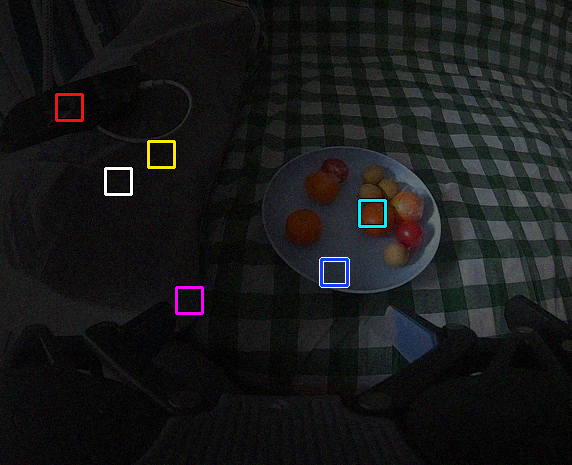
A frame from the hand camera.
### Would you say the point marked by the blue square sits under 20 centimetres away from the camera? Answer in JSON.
{"estimate": false}

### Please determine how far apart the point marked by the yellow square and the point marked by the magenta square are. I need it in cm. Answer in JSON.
{"estimate_cm": 12.2}

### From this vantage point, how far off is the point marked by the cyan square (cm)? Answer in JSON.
{"estimate_cm": 32.0}

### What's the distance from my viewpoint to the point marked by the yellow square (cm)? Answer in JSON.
{"estimate_cm": 24.8}

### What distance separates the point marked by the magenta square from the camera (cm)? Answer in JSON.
{"estimate_cm": 25.1}

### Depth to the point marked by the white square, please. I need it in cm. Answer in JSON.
{"estimate_cm": 21.5}

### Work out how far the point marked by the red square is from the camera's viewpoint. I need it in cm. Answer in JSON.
{"estimate_cm": 22.3}

